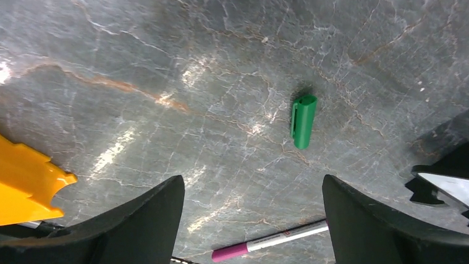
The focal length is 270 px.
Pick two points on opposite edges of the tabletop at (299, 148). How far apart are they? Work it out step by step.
Actual size ≈ 33.1 cm
Endpoints: (35, 148), (453, 148)
Apparent size = 453 - 35 = 418 px
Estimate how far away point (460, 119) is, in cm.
21.7
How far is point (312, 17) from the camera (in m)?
0.14
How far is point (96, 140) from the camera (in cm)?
17.3
